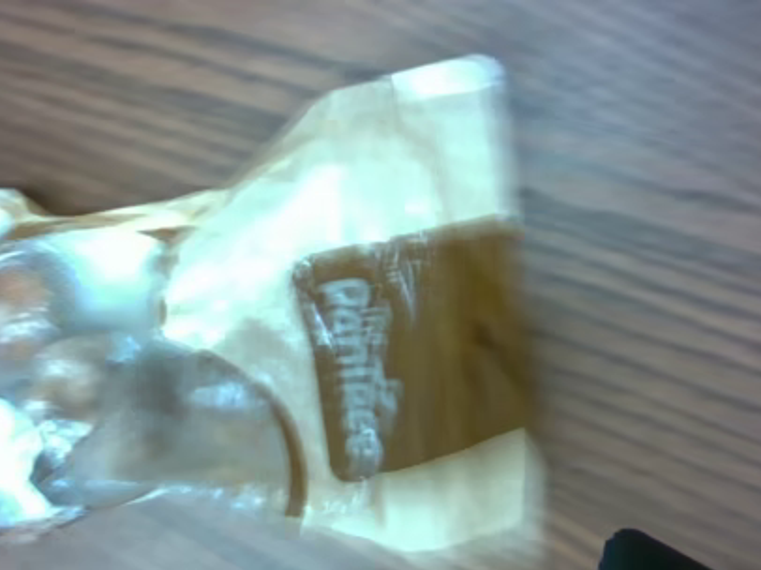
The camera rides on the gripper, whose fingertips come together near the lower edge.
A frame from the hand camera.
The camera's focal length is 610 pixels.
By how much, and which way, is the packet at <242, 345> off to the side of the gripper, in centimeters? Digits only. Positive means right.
-2.1

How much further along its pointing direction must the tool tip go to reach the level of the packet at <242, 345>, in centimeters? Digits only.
9.7

